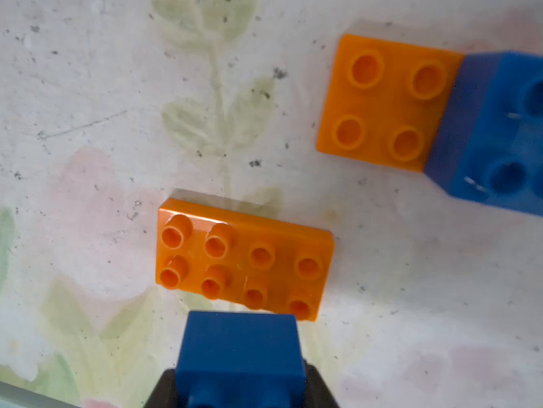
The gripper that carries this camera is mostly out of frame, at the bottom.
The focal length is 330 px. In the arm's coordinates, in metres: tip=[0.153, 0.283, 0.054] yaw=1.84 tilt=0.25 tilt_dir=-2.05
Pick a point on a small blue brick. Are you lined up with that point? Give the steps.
Small blue brick: pixel (240, 378)
Where the gripper would land: (236, 385)
Error right in the image ≈ 0.003 m
Error up in the image ≈ 0.014 m
Image right, in the arm's axes = (cos(yaw), sin(yaw)) = (cos(1.84), sin(1.84)) = (-0.266, 0.964)
Image up, in the arm's axes = (-sin(yaw), cos(yaw)) = (-0.964, -0.266)
Move = error right * image right + error up * image up = 0.003 * (-0.266, 0.964) + 0.014 * (-0.964, -0.266) = (-0.014, -0.001) m
New position = tip + move = (0.153, 0.283) + (-0.014, -0.001) = (0.139, 0.282) m
Length of the move = sqrt((-0.014)^2 + (-0.001)^2) = 0.014 m
Lined up (within 0.02 m)? 0.014 < 0.02, so yes
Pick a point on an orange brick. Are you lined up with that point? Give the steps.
Orange brick: pixel (254, 261)
Where the gripper would land: (236, 385)
Error right in the image ≈ 0.000 m
Error up in the image ≈ 0.024 m
Image right, in the arm's axes = (cos(yaw), sin(yaw)) = (cos(1.84), sin(1.84)) = (-0.266, 0.964)
Image up, in the arm's axes = (-sin(yaw), cos(yaw)) = (-0.964, -0.266)
Move = error right * image right + error up * image up = 0.000 * (-0.266, 0.964) + 0.024 * (-0.964, -0.266) = (-0.023, -0.006) m
New position = tip + move = (0.153, 0.283) + (-0.023, -0.006) = (0.130, 0.277) m
Length of the move = sqrt((-0.023)^2 + (-0.006)^2) = 0.024 m
Lined up (within 0.02 m)? 0.024 >= 0.02, so no
